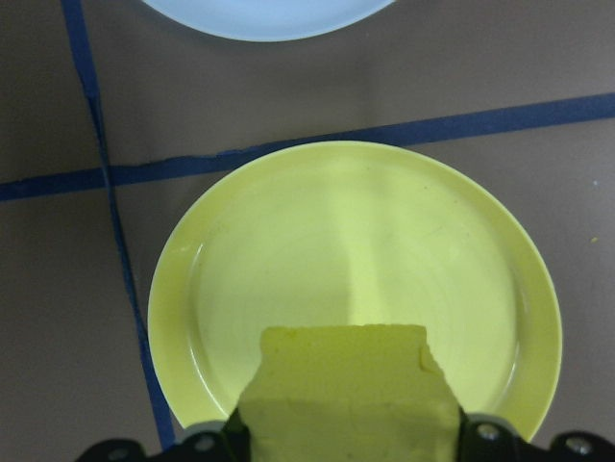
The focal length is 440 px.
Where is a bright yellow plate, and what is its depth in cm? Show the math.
Pixel: (336, 231)
Endpoints: (154, 279), (553, 293)
Size in the image = √((553 − 154)² + (293 − 279)²) = 399 px
Real size ≈ 19.7 cm
Distance from the camera = focal length × real size / size in the image = 440 × 19.7 / 399 = 21.7 cm
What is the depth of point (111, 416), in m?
0.272
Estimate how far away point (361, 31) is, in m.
0.209
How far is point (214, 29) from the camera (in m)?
0.201
